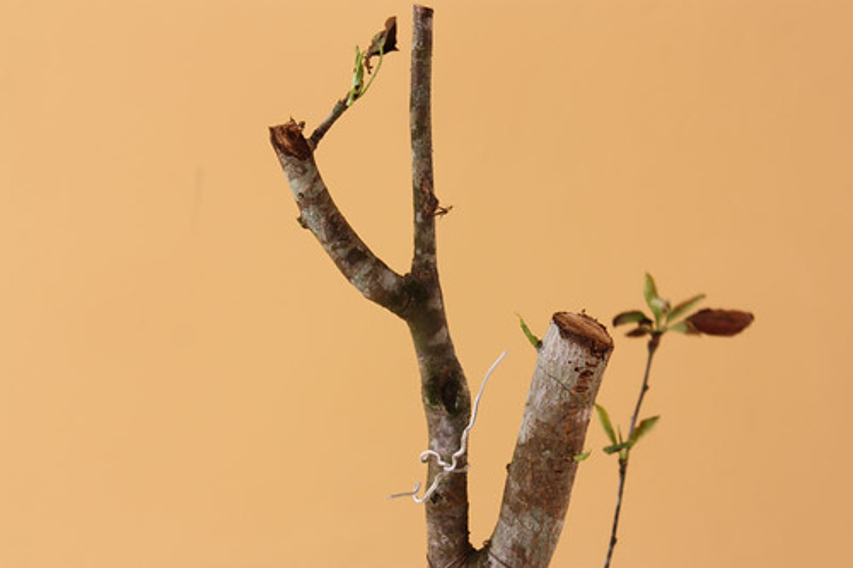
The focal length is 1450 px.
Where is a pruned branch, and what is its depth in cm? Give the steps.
Pixel: (423, 142)
Edge pixels: (417, 5), (423, 268)
Size in pixels = sqrt((423 - 417)**2 + (268 - 5)**2) = 263 px
Actual size ~ 13.4 cm
Depth = focal length * actual size / size in pixels = 1450 * 13.4 / 263 = 73.9 cm
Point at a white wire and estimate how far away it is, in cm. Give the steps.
Pixel: (456, 454)
Edge pixels: (417, 502), (505, 352)
Size in pixels = sqrt((505 - 417)**2 + (502 - 352)**2) = 174 px
Actual size ~ 9.0 cm
Depth = focal length * actual size / size in pixels = 1450 * 9.0 / 174 = 75.0 cm
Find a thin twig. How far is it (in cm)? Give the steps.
Pixel: (628, 451)
Edge pixels: (604, 567), (654, 335)
Size in pixels = sqrt((654 - 604)**2 + (567 - 335)**2) = 237 px
Actual size ~ 9.4 cm
Depth = focal length * actual size / size in pixels = 1450 * 9.4 / 237 = 57.5 cm
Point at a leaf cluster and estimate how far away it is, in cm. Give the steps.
Pixel: (679, 316)
Edge pixels: (618, 314), (751, 321)
Size in pixels = sqrt((751 - 618)**2 + (321 - 314)**2) = 133 px
Actual size ~ 5.3 cm
Depth = focal length * actual size / size in pixels = 1450 * 5.3 / 133 = 57.8 cm
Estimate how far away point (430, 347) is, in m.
0.742
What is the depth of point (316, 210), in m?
0.711
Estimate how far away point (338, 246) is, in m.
0.714
